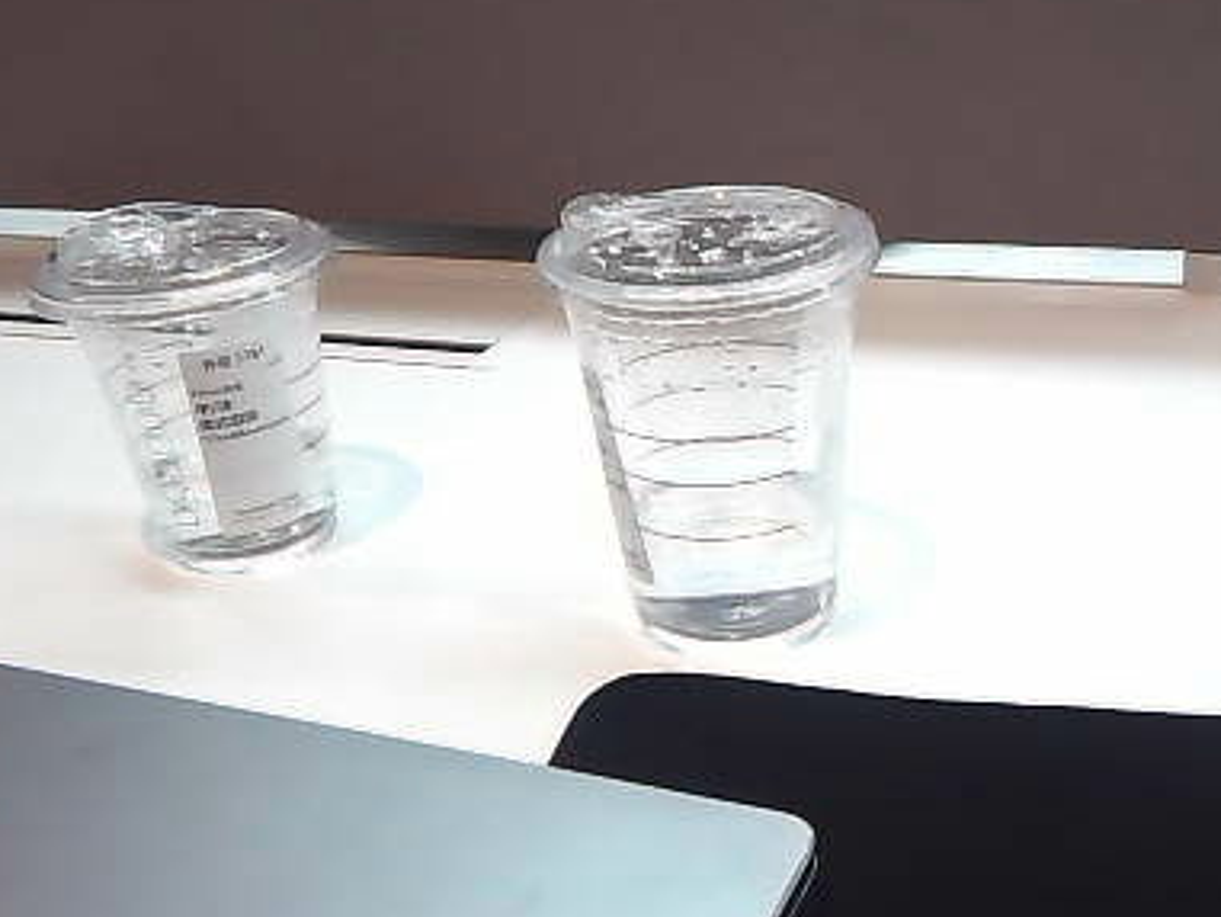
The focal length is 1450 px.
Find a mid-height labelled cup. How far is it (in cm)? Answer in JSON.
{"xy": [706, 293], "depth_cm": 37.0}
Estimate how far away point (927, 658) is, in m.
0.430
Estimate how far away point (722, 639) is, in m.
0.434
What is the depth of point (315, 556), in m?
0.510
